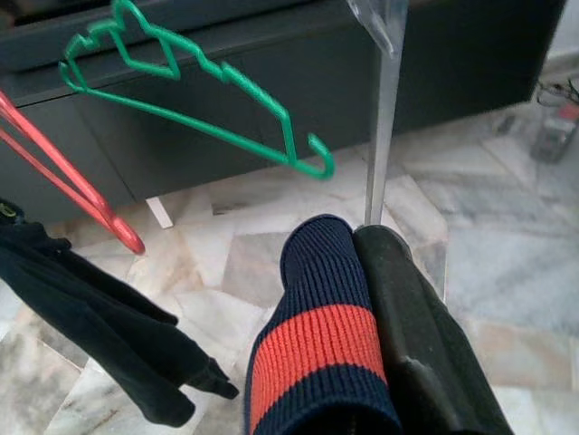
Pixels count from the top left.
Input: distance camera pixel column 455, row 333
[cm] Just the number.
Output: 6.5
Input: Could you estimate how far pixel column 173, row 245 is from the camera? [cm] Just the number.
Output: 115.8
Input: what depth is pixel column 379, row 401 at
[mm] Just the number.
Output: 66
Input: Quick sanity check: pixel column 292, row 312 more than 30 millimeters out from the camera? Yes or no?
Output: Yes.
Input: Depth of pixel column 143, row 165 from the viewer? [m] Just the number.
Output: 0.916
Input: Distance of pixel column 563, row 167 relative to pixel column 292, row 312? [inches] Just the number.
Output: 54.2
